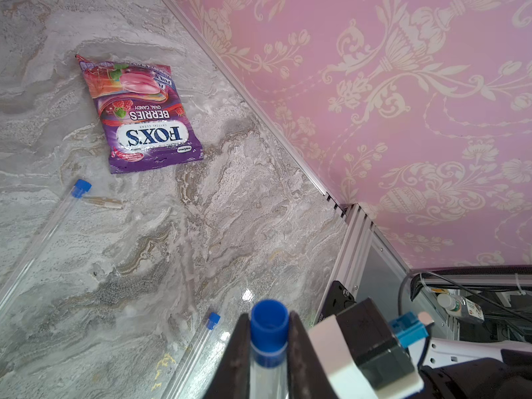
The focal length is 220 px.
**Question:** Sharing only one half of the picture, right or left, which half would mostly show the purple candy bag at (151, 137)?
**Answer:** left

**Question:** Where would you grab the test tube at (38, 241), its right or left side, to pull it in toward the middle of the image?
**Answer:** right

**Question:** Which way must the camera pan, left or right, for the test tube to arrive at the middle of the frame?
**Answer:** left

